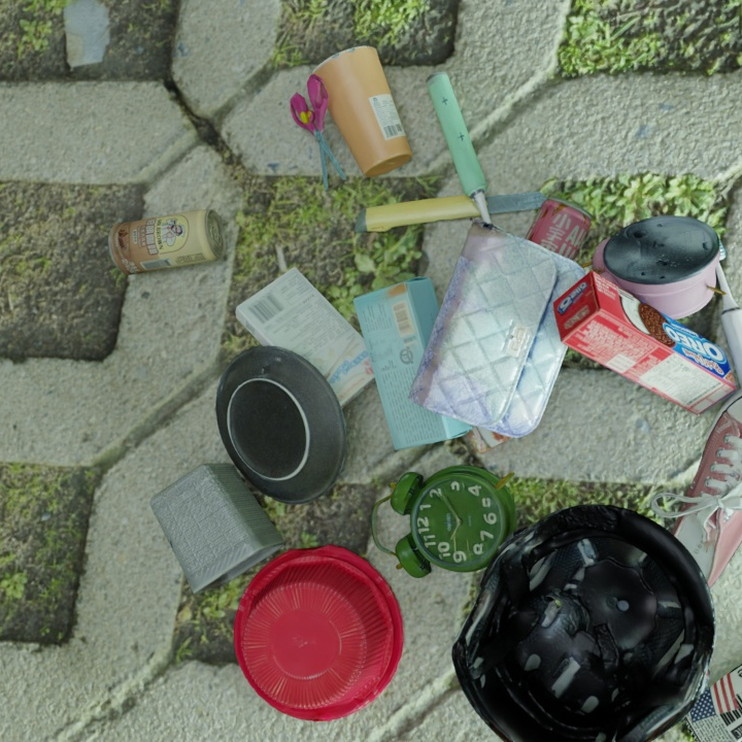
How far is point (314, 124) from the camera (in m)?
1.022
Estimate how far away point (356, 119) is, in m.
0.994
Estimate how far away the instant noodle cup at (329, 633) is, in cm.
102.0
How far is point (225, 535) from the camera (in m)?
0.980
